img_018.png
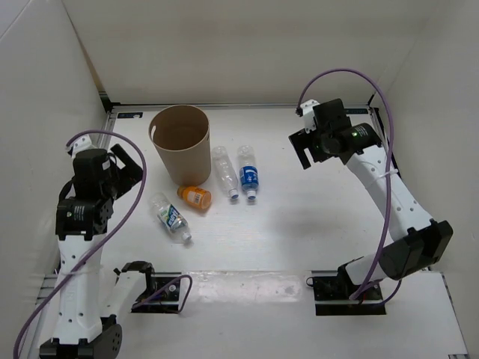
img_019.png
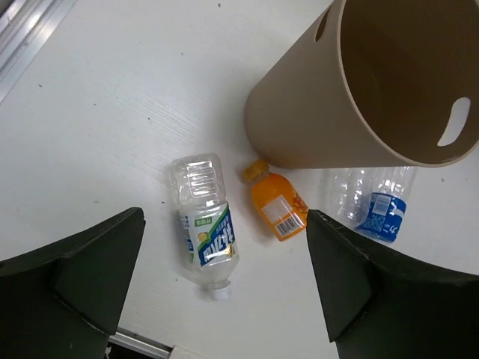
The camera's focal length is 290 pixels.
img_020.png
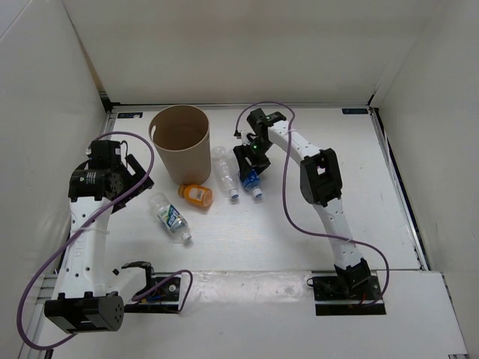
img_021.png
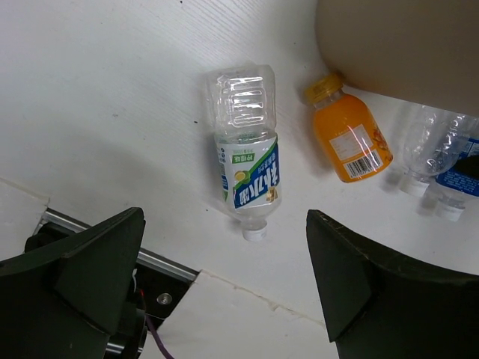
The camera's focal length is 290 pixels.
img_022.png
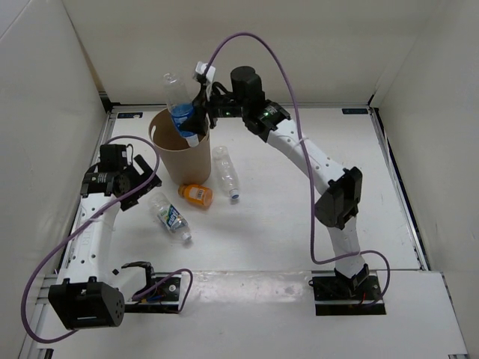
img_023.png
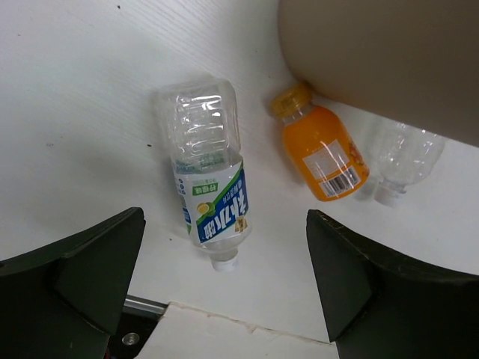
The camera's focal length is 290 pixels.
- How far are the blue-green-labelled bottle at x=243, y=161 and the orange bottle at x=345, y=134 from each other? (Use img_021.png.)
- 0.113 m
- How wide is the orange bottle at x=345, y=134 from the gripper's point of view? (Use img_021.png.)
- I'd put it at 0.062 m.
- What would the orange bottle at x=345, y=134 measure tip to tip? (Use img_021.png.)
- I'd say 0.118 m.
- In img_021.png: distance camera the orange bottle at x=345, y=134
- 0.308 m, roughly.
